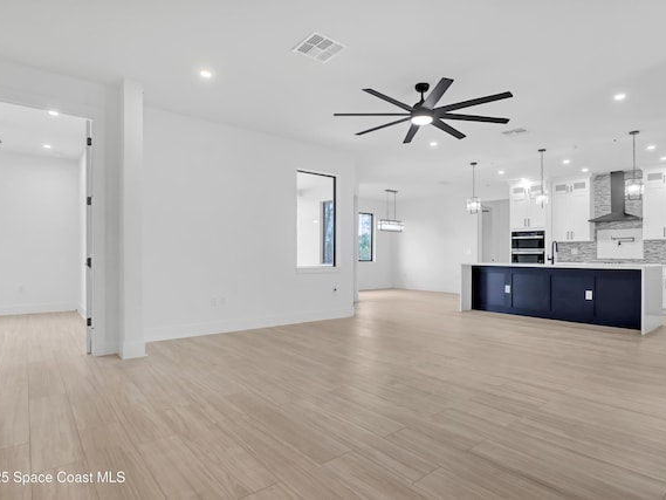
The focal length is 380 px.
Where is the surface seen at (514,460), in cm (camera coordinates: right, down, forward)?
(99, 114, 206)

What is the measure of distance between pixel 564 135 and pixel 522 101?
5.91 feet

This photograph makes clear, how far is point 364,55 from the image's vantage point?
3.60 m

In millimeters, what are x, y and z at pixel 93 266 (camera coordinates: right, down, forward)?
(-2685, 184, 4346)

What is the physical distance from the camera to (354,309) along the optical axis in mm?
7723

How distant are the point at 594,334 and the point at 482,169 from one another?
4240 mm

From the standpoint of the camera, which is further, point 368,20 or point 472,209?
point 472,209

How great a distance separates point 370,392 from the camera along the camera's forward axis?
10.1 ft

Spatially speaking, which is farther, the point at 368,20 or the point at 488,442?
the point at 368,20

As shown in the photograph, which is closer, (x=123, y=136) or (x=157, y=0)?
(x=157, y=0)

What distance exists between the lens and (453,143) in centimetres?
640

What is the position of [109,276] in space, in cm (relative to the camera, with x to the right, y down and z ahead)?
(-254, 31, 441)

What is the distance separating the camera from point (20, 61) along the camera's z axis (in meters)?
3.88

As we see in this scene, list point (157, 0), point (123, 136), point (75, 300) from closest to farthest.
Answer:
point (157, 0) < point (123, 136) < point (75, 300)

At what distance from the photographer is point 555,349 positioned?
4.52 m

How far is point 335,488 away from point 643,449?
1.81 m

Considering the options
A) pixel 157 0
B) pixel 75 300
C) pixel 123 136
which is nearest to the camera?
pixel 157 0

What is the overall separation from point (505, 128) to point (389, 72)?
262 centimetres

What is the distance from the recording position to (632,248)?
804 centimetres

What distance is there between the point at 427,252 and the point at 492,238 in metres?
2.03

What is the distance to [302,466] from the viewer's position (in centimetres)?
203

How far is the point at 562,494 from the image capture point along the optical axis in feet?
5.78

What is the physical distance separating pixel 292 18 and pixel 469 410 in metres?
3.29
